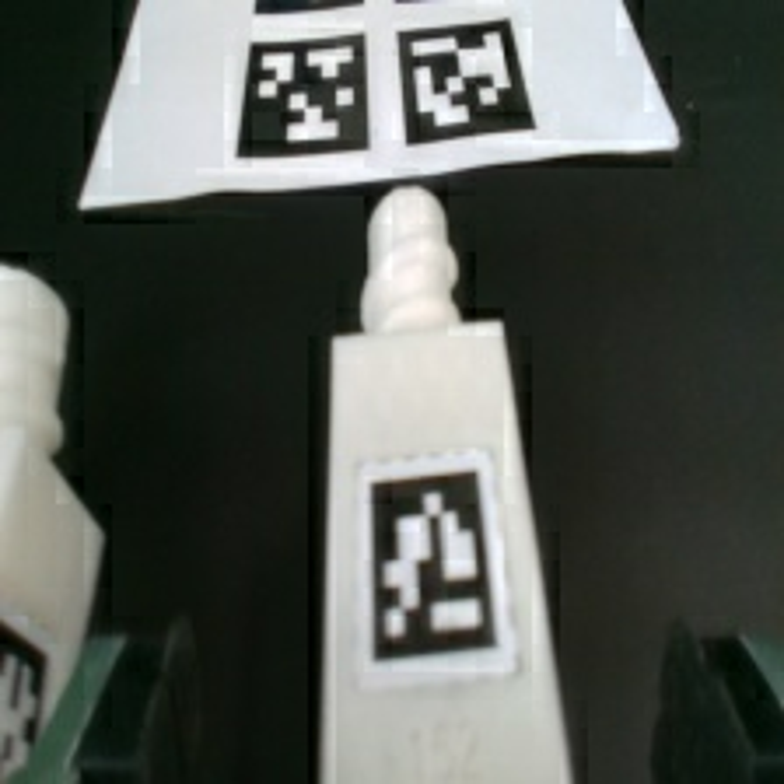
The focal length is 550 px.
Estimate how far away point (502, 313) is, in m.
0.17
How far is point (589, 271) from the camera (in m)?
0.17
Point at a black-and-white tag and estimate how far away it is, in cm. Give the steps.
Location: (435, 607)
Endpoints: (362, 575), (501, 561)
Size in the image = sqrt((501 - 362)**2 + (575 - 561)**2) = 140 px
Actual size ~ 2.3 cm
Distance from the camera = focal length * actual size / size in the image = 550 * 2.3 / 140 = 9.0 cm
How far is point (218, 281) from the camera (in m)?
0.17
